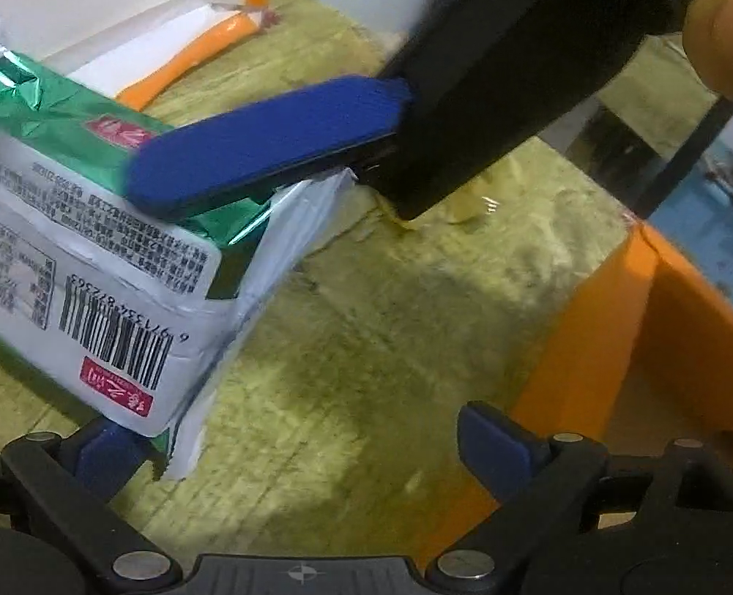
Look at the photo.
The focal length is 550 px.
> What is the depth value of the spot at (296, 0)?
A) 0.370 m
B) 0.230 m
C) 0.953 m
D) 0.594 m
A) 0.370 m
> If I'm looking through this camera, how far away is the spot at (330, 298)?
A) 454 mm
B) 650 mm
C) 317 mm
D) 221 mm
D) 221 mm
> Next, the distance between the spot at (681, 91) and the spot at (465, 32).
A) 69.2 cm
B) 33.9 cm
A) 69.2 cm
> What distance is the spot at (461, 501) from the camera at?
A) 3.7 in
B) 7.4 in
B) 7.4 in
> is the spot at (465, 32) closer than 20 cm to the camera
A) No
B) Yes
B) Yes
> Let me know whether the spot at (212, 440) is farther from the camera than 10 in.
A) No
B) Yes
A) No
